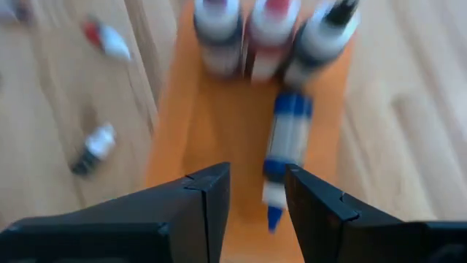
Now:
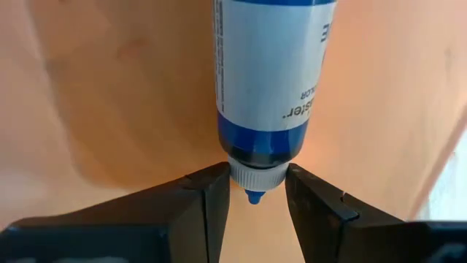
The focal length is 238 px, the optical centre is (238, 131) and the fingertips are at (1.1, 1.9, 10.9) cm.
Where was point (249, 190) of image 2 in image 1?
[269, 206]
